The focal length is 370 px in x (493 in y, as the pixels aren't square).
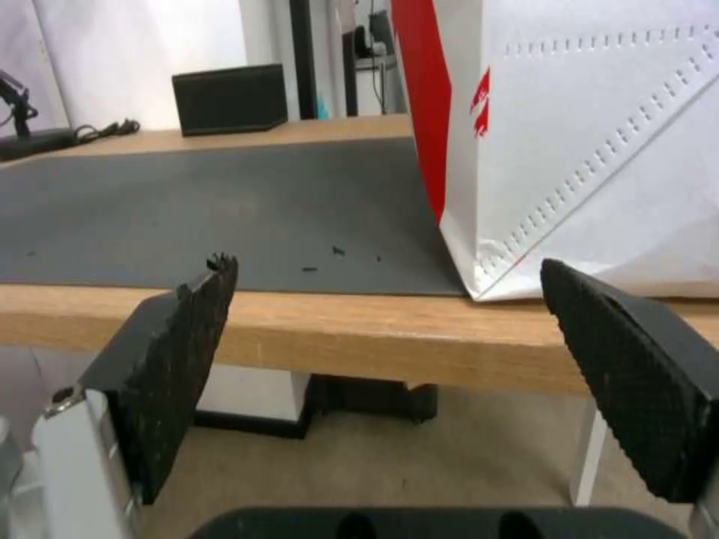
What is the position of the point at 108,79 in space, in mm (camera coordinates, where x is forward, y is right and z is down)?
(927, -647, -365)

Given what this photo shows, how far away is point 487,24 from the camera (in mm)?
179

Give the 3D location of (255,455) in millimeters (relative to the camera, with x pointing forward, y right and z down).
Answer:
(1154, -335, 443)

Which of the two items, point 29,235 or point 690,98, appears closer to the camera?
point 690,98

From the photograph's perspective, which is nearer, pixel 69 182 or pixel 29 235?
pixel 29 235

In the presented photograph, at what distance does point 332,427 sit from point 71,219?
0.940 metres

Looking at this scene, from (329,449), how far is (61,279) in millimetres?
957

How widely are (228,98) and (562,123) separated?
707mm

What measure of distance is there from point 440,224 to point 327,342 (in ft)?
0.299

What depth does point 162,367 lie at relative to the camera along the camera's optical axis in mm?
82

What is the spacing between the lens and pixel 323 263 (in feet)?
0.914

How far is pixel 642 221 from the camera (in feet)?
0.625

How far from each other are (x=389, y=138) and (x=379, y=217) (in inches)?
11.28

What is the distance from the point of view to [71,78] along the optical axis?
0.947 meters

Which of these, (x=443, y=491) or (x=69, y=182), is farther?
(x=443, y=491)

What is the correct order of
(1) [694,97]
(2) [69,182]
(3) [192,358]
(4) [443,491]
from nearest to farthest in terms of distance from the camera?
(3) [192,358] → (1) [694,97] → (2) [69,182] → (4) [443,491]

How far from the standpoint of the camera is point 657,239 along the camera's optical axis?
19.1cm

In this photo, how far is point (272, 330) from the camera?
23.2 centimetres

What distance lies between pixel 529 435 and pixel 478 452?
6.83 inches

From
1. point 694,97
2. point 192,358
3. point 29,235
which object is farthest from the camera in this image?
point 29,235

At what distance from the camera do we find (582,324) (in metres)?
0.103

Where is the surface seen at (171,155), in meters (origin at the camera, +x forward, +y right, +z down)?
(0.624, -0.324, -0.147)

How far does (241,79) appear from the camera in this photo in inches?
28.73
